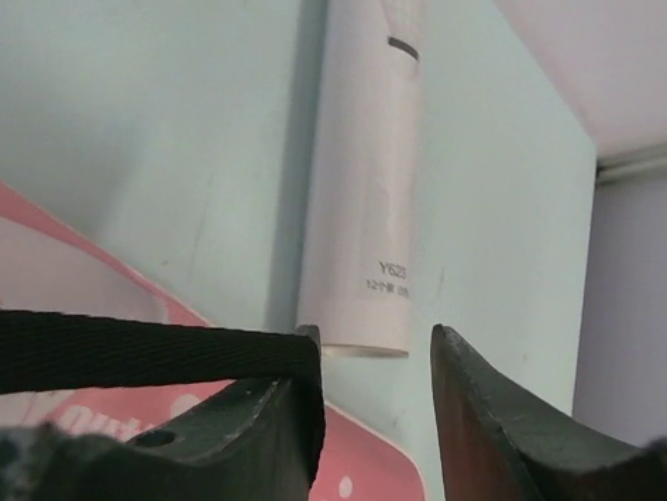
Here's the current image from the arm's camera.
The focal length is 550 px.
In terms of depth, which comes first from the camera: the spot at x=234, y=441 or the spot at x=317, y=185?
spot at x=234, y=441
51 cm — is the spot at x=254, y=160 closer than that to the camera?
yes
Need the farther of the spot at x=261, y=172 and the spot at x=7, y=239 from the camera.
spot at x=261, y=172
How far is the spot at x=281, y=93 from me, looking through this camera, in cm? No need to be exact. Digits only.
35
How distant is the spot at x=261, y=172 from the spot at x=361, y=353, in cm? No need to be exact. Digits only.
13
